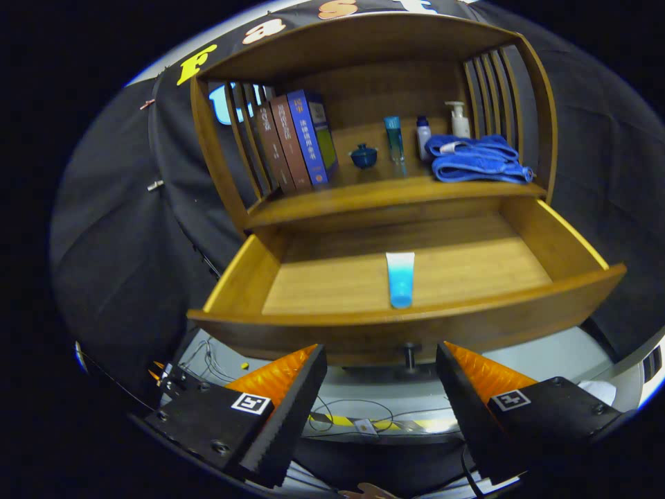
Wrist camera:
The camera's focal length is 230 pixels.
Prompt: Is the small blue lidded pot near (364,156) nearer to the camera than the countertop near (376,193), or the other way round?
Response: the countertop

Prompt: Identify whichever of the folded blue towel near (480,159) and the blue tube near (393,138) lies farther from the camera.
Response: the blue tube

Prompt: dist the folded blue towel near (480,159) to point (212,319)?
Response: 0.455 m

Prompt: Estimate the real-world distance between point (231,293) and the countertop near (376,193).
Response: 0.292 m

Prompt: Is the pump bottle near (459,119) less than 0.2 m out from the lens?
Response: no

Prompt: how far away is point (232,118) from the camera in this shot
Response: 0.349 m

